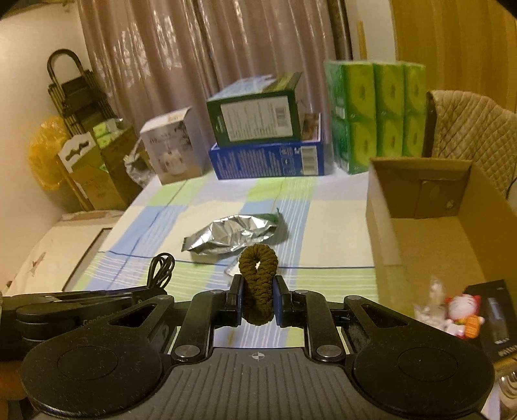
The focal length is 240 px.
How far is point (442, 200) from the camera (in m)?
0.35
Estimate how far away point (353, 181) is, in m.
0.52
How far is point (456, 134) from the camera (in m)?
0.48
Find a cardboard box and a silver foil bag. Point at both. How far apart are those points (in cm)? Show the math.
Cardboard box: pixel (291, 158), depth ≈ 54.2 cm
Silver foil bag: pixel (230, 234), depth ≈ 43.1 cm
Gap in the image plane ≈ 21.2 cm
Depth gap = 54.2 − 43.1 = 11.1 cm
Straight-line distance = √(gap in the image plane² + depth gap²) = √(21.2² + 11.1²) = 23.9 cm
